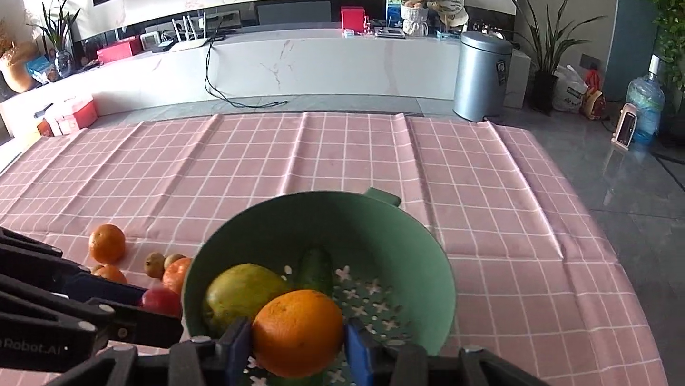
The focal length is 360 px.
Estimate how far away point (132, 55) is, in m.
1.686
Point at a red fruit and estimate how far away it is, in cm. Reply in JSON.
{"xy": [162, 301], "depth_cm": 17.9}
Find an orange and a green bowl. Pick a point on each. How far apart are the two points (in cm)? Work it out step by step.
Orange: pixel (298, 331), depth ≈ 13.5 cm
Green bowl: pixel (393, 275), depth ≈ 30.7 cm
Difference in the image plane ≈ 8.3 cm
Depth difference = 30.7 − 13.5 = 17.2 cm
Total distance = √(difference in the image plane² + depth difference²) = √(8.3² + 17.2²) = 19.1 cm
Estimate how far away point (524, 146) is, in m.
0.510
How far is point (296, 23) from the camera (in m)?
1.685
